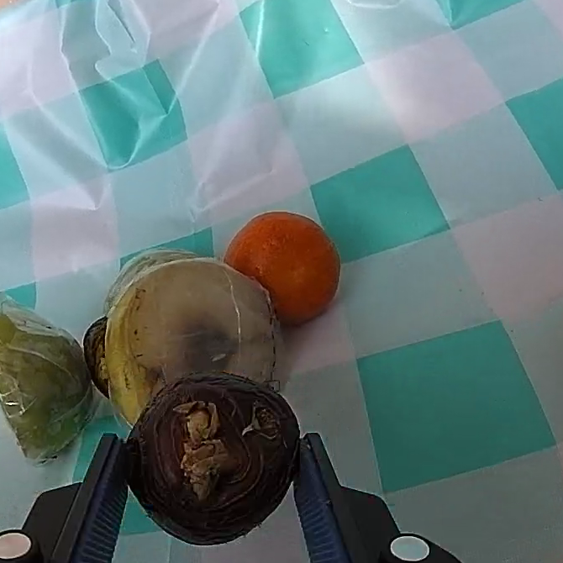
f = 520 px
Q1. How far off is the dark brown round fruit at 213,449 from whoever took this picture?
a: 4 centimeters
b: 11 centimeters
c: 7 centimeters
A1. b: 11 centimeters

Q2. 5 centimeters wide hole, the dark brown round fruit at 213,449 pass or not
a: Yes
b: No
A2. a: Yes

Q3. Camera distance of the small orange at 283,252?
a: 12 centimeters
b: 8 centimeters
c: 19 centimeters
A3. c: 19 centimeters

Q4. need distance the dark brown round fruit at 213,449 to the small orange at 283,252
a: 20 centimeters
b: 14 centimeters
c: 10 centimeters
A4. c: 10 centimeters

